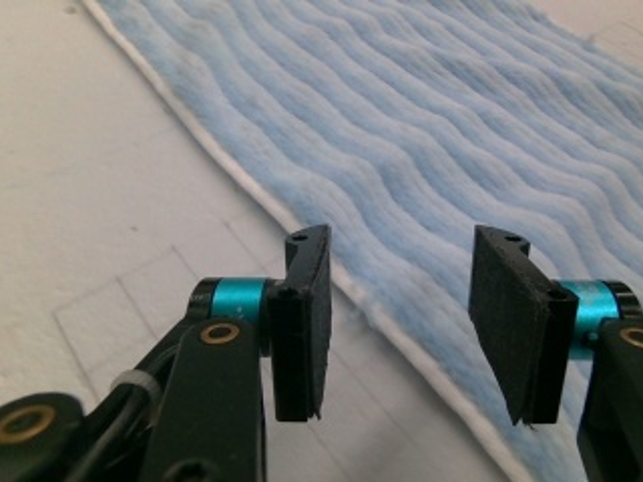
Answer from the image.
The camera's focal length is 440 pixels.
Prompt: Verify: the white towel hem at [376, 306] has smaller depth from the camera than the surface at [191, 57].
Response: yes

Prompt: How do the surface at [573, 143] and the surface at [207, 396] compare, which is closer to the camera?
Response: the surface at [207, 396]

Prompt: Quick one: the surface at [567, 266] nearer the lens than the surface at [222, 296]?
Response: no

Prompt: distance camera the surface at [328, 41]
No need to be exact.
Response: 10 in

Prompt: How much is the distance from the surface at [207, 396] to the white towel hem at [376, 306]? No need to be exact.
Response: 4 in

